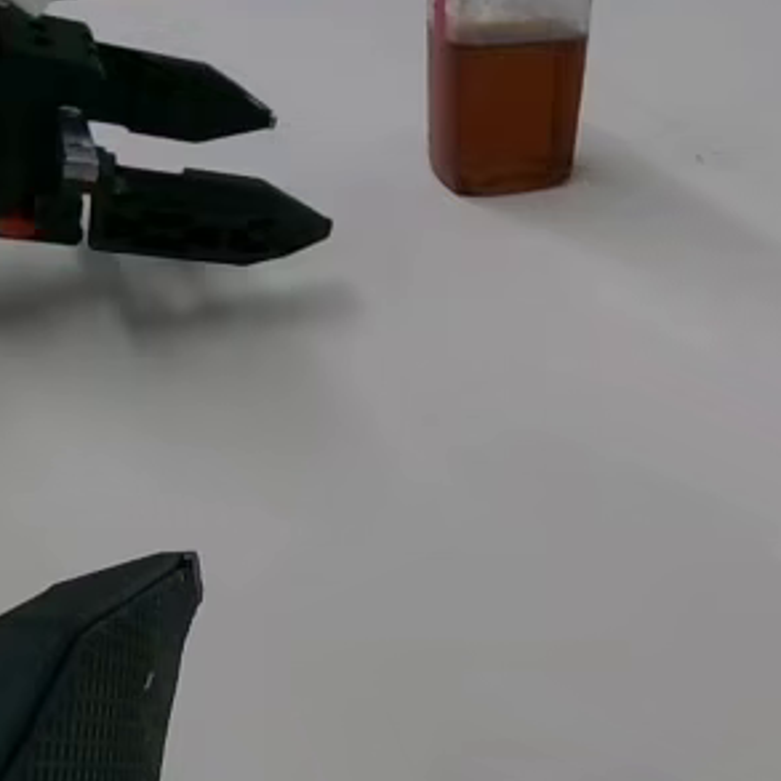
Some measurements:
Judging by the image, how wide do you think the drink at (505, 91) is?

My estimate is 6.0 centimetres.

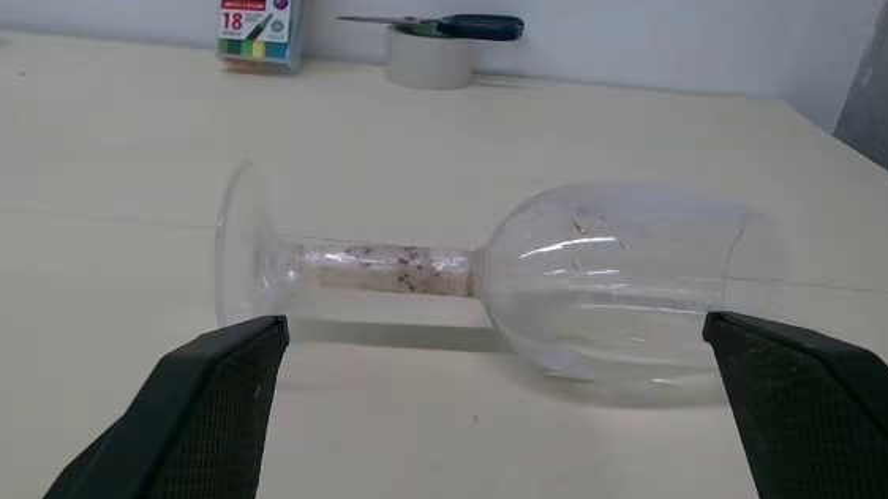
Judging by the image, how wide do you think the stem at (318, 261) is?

My estimate is 1.7 centimetres.

